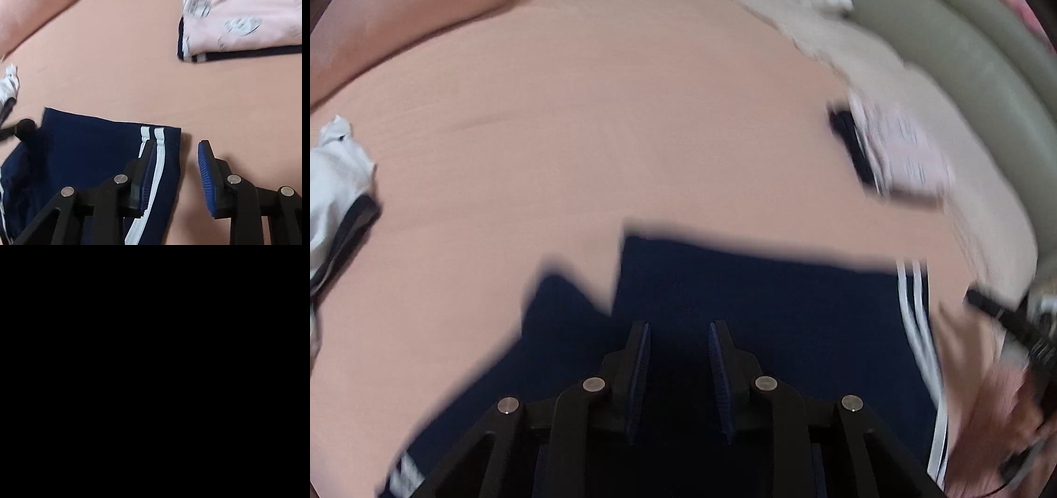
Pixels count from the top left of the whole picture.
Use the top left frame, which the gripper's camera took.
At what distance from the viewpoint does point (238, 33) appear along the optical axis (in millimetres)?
201

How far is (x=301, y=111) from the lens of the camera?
0.527 feet

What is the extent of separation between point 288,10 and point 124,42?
0.30 m

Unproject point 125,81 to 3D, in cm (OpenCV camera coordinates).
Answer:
(-4.2, -6.6, 28.9)

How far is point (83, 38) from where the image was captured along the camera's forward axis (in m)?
0.43

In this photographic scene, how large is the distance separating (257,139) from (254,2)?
0.20 metres

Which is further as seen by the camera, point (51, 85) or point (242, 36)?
point (51, 85)

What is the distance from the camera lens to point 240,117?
0.19 metres

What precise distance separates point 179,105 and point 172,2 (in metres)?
0.28

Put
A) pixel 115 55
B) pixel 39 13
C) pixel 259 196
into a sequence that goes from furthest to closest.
pixel 39 13, pixel 115 55, pixel 259 196

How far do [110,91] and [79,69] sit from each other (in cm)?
12.9

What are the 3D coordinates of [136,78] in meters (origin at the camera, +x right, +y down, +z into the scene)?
(-0.024, -0.069, 0.283)

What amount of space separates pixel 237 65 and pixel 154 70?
0.414ft

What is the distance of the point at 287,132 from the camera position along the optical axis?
0.529ft

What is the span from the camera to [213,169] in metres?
0.09

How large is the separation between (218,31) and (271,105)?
12.1 cm

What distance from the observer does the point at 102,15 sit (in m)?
0.46

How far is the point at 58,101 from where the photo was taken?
34.7 cm

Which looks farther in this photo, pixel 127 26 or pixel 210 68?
pixel 127 26

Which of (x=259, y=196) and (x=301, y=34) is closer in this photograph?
(x=259, y=196)

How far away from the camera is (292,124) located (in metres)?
0.16

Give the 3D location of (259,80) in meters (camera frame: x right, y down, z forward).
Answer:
(0.137, -0.051, 0.199)

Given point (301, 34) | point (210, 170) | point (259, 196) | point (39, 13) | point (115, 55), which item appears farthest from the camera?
point (39, 13)
